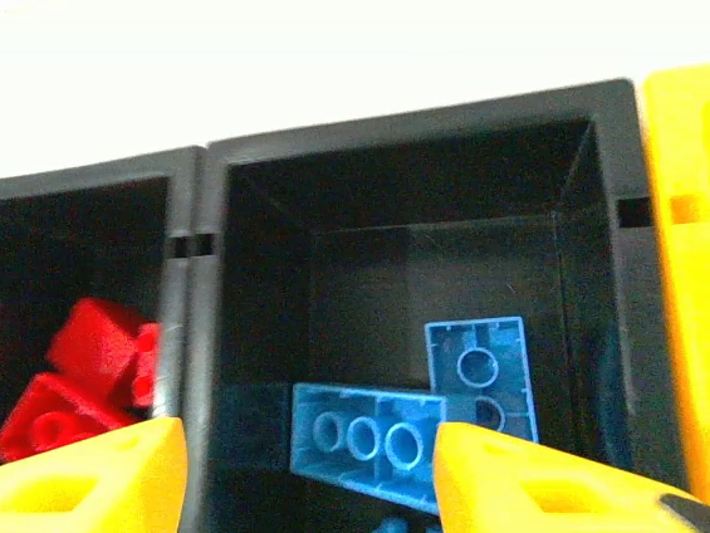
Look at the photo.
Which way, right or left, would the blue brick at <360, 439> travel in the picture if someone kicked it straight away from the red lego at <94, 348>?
Right
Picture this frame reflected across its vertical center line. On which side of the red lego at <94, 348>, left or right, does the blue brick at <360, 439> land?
Left
